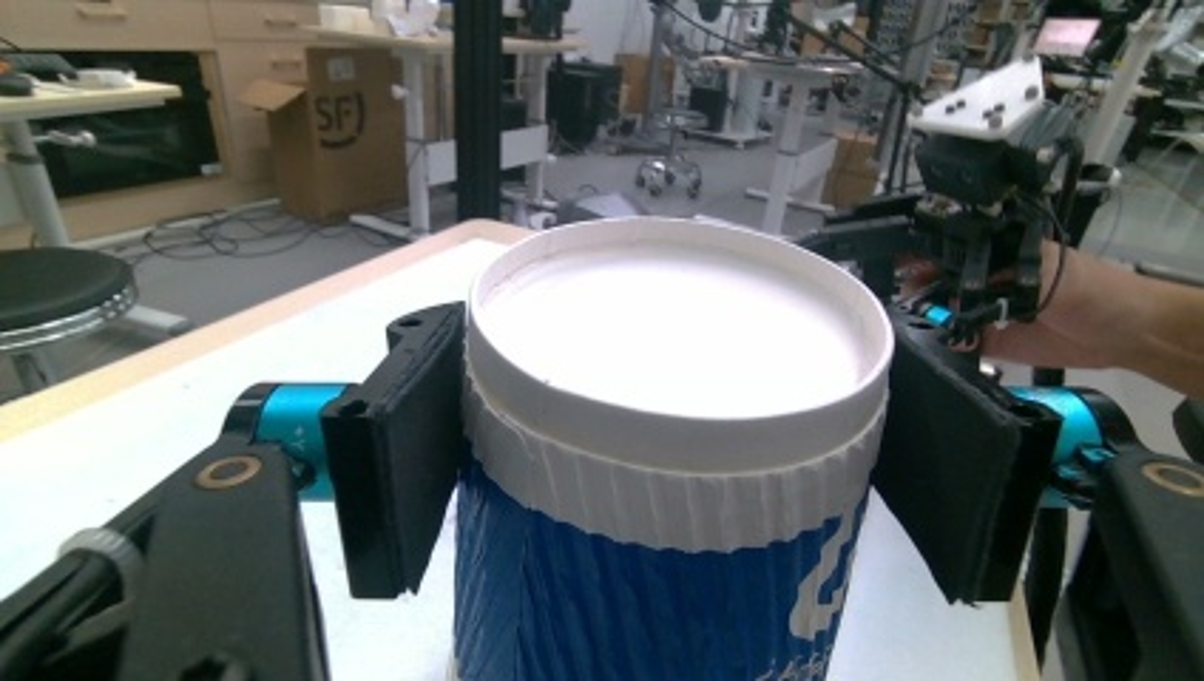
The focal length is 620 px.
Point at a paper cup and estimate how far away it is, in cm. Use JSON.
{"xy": [680, 347], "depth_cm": 8.8}
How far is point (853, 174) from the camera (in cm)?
327.9
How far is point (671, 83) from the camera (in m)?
5.092
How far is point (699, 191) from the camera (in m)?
3.518
